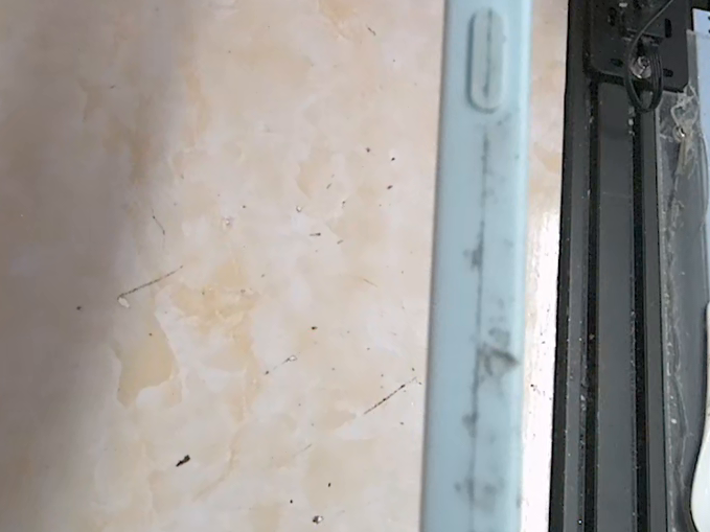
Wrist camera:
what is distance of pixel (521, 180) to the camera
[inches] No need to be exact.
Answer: Estimated at 3 in.
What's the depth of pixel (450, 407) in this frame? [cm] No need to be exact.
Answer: Roughly 8 cm.
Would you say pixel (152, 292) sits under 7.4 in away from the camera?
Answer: No.
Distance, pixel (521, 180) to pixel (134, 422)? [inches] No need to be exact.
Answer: 13 in or so.
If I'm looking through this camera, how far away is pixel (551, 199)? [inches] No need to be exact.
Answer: I'd say 17 in.
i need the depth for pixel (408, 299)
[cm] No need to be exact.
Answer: Roughly 40 cm.
